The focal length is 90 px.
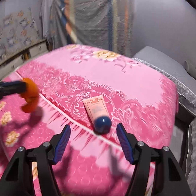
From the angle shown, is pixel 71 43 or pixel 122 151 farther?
pixel 71 43

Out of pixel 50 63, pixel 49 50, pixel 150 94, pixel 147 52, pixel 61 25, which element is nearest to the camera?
pixel 150 94

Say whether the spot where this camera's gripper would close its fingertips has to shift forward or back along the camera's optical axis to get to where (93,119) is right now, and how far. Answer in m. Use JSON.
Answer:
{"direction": "forward", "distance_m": 0.035}

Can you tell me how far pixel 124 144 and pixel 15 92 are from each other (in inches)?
6.63

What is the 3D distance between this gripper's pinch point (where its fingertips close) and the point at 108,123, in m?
0.039

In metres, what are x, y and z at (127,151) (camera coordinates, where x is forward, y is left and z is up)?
(0.076, -0.029, -0.051)

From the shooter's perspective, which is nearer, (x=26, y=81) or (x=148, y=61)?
(x=26, y=81)

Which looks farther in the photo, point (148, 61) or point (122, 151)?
point (148, 61)

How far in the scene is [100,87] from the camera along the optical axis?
0.841 ft

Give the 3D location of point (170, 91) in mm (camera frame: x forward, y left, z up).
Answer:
(263, -266, 26)

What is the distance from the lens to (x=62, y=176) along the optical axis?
0.337 ft

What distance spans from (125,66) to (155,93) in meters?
0.165

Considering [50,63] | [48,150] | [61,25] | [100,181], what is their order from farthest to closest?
[61,25]
[50,63]
[100,181]
[48,150]

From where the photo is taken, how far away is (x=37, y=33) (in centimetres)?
156.8

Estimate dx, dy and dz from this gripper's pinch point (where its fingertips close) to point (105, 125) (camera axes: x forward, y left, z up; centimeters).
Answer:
(2.7, -1.8, -0.3)

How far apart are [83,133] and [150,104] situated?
0.178 m

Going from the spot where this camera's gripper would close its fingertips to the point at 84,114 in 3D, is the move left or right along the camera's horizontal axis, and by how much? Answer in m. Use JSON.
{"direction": "left", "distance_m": 0.024}

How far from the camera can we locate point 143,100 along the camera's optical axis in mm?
223

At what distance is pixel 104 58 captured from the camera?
391 millimetres

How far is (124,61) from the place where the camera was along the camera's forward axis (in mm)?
380

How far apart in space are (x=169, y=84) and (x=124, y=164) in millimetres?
342

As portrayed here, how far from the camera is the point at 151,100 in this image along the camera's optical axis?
0.221 metres

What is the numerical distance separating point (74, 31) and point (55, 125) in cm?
173.2

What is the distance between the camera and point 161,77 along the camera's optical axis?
12.55 inches

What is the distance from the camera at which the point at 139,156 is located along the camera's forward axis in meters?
0.060

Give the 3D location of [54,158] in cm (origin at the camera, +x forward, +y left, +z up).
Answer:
(5.7, 3.5, -4.9)

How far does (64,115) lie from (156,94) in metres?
0.261
